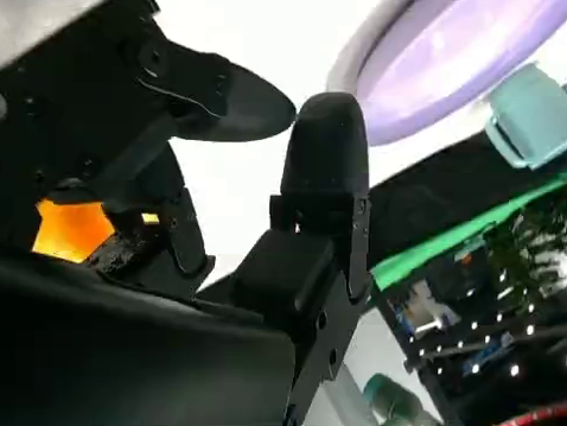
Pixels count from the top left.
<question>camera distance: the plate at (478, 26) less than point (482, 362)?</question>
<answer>Yes.</answer>
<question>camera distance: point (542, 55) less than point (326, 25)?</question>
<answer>No.</answer>
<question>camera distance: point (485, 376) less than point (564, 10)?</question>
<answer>No.</answer>
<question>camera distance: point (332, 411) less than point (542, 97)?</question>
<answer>No.</answer>
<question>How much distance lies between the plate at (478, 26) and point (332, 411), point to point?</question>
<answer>About 1504 mm.</answer>
